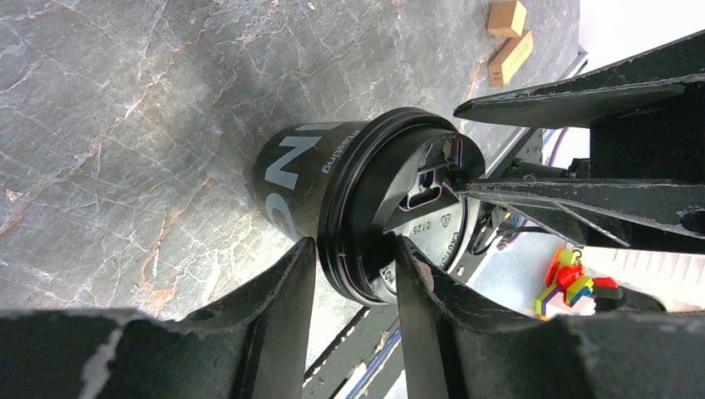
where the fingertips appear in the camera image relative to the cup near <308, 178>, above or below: Below.
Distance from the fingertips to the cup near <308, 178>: 1.4 inches.
